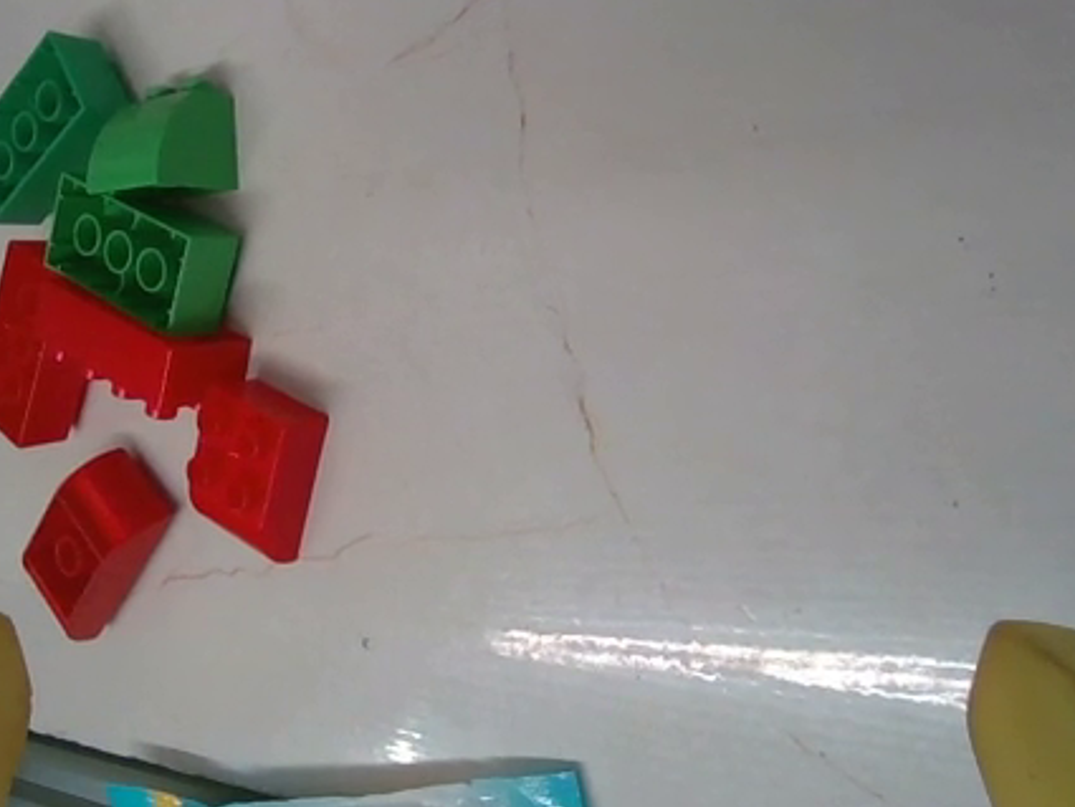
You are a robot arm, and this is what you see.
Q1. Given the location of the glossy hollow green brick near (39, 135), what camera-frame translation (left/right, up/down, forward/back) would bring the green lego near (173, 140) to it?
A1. 0.055 metres left / 0.008 metres up / 0.037 metres forward

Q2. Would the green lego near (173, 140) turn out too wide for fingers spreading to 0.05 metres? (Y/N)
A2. N

